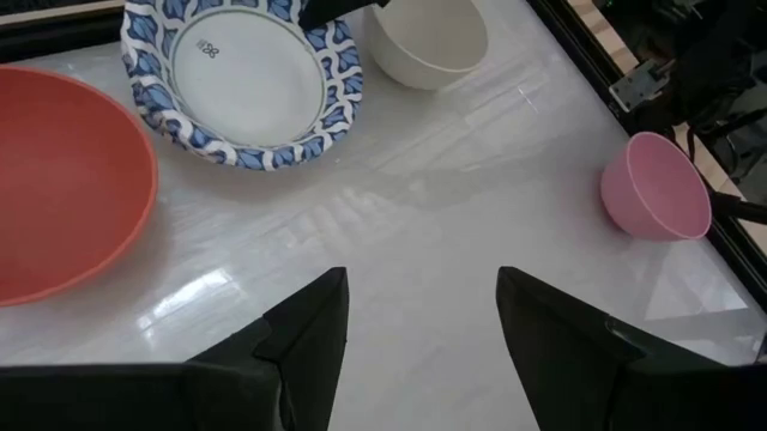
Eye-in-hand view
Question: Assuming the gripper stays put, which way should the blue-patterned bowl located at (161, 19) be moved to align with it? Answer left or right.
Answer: Right

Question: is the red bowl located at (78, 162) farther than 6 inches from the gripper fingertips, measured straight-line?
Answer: Yes

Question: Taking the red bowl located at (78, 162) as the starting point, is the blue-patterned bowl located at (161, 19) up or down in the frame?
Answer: Up

